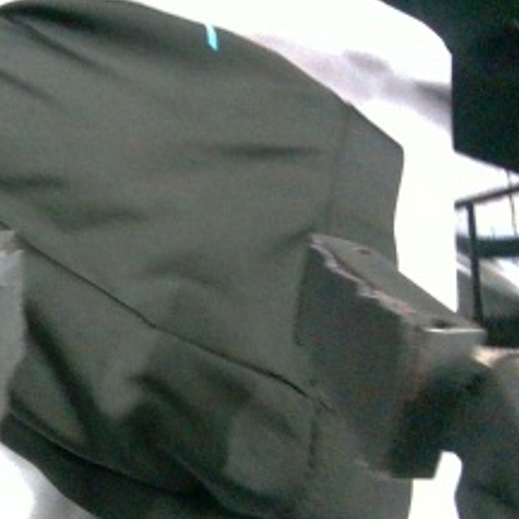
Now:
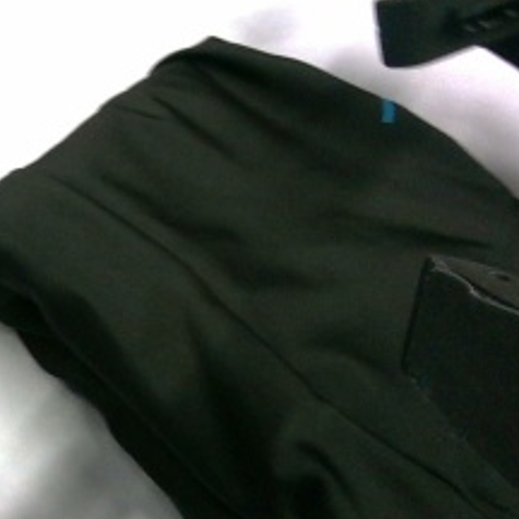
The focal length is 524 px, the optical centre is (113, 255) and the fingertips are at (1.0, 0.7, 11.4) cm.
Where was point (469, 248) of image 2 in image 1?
[303, 156]
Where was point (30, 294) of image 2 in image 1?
out of view
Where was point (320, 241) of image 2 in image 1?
[153, 173]
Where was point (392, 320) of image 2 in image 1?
[237, 236]
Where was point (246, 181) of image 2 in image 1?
[77, 125]
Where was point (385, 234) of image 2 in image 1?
[220, 156]
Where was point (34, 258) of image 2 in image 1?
out of view
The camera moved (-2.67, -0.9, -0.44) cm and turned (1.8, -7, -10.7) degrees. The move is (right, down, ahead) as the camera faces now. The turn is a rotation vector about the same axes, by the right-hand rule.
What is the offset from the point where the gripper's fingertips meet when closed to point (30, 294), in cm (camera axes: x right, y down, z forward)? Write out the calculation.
Match in image 1: out of view, so can't triangulate
Estimated depth ≈ 12.2 cm
Right of the camera = (x − centre x) × depth ÷ focal length = (30 − 113) × 12.2 ÷ 524 = -1.9 cm
Down from the camera = (y − centre y) × depth ÷ focal length = (294 − 255) × 12.2 ÷ 524 = 0.9 cm
From the fingertips = (right, down, depth) − fingertips = (-1.9, 0.9, 12.2) − (1.0, 0.7, 11.4) = (-2.9, 0.2, 0.8) cm
Between the fingers? maybe
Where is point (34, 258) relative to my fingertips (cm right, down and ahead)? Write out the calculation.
Match in image 1: out of view, so can't triangulate
Estimated depth ≈ 12.4 cm
Right of the camera = (x − centre x) × depth ÷ focal length = (34 − 113) × 12.4 ÷ 524 = -1.9 cm
Down from the camera = (y − centre y) × depth ÷ focal length = (258 − 255) × 12.4 ÷ 524 = 0.1 cm
From the fingertips = (right, down, depth) − fingertips = (-1.9, 0.1, 12.4) − (1.0, 0.7, 11.4) = (-2.9, -0.6, 1.0) cm
Between the fingers? maybe
